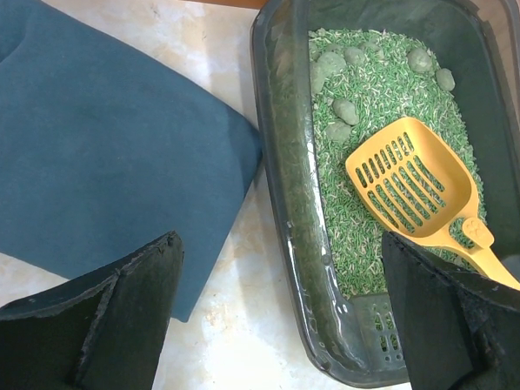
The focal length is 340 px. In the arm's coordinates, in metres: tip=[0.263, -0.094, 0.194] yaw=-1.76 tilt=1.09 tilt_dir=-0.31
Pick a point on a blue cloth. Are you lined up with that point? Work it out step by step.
Blue cloth: pixel (120, 155)
Going straight down, the gripper lands at: (239, 254)
Gap right in the image ≈ -0.104 m
Gap up in the image ≈ 0.078 m
Image right, in the arm's axes = (cos(yaw), sin(yaw)) = (cos(-1.76), sin(-1.76)) = (-0.188, -0.982)
Image up, in the arm's axes = (-sin(yaw), cos(yaw)) = (0.982, -0.188)
Move = gap right × image right + gap up × image up = -0.104 × (-0.188, -0.982) + 0.078 × (0.982, -0.188) = (0.096, 0.087) m
Goal = tip + move = (0.263, -0.094) + (0.096, 0.087) = (0.359, -0.007) m
Length of the move = √(0.096² + 0.087²) = 0.130 m
Lined up (within 0.02 m)? 0.130 ≥ 0.02, so no
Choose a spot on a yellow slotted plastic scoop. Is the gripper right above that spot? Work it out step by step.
Yellow slotted plastic scoop: pixel (411, 181)
Going straight down, the gripper lands at: (239, 254)
Gap right in the image ≈ 0.168 m
Gap up in the image ≈ 0.074 m
Image right, in the arm's axes = (cos(yaw), sin(yaw)) = (cos(-1.76), sin(-1.76)) = (-0.188, -0.982)
Image up, in the arm's axes = (-sin(yaw), cos(yaw)) = (0.982, -0.188)
Move = gap right × image right + gap up × image up = 0.168 × (-0.188, -0.982) + 0.074 × (0.982, -0.188) = (0.041, -0.179) m
Goal = tip + move = (0.263, -0.094) + (0.041, -0.179) = (0.304, -0.273) m
Length of the move = √(0.041² + (-0.179)²) = 0.184 m
Lined up (within 0.02 m)? 0.184 ≥ 0.02, so no
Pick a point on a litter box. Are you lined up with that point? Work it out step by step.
Litter box: pixel (470, 26)
Going straight down, the gripper lands at: (239, 254)
Gap right in the image ≈ 0.227 m
Gap up in the image ≈ 0.235 m
Image right, in the arm's axes = (cos(yaw), sin(yaw)) = (cos(-1.76), sin(-1.76)) = (-0.188, -0.982)
Image up, in the arm's axes = (-sin(yaw), cos(yaw)) = (0.982, -0.188)
Move = gap right × image right + gap up × image up = 0.227 × (-0.188, -0.982) + 0.235 × (0.982, -0.188) = (0.188, -0.267) m
Goal = tip + move = (0.263, -0.094) + (0.188, -0.267) = (0.451, -0.361) m
Length of the move = √(0.188² + (-0.267)²) = 0.327 m
Lined up (within 0.02 m)? 0.327 ≥ 0.02, so no
